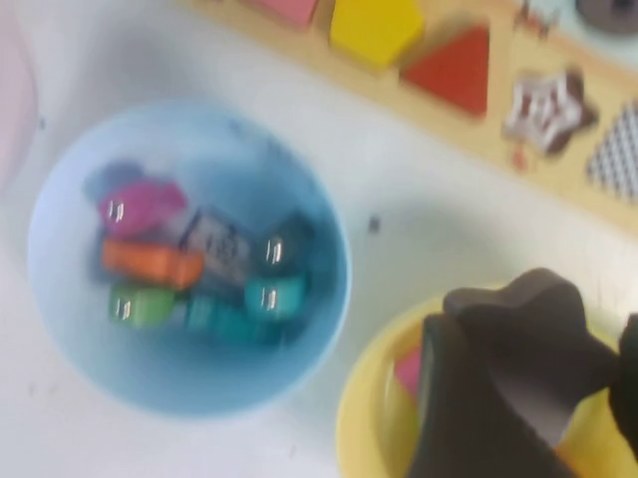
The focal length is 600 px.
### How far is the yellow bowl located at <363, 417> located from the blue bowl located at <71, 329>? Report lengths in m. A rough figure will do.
As the crow flies, the yellow bowl located at <363, 417> to the blue bowl located at <71, 329> is 0.12 meters.

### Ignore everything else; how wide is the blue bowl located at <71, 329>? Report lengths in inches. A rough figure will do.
To grasp the blue bowl located at <71, 329>, the gripper must open about 4 inches.

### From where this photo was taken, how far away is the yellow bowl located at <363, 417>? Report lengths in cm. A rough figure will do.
The depth of the yellow bowl located at <363, 417> is 24 centimeters.

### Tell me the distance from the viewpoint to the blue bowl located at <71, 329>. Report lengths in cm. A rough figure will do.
Along the camera's viewing axis, the blue bowl located at <71, 329> is 23 centimeters out.

